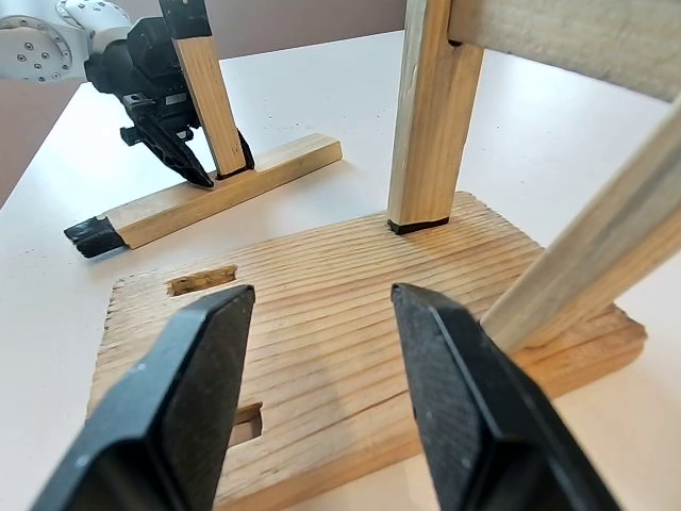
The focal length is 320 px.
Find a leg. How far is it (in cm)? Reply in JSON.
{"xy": [441, 71], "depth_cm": 14.7}
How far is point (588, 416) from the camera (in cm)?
12.7
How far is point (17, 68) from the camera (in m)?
0.252
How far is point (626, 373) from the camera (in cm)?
13.6
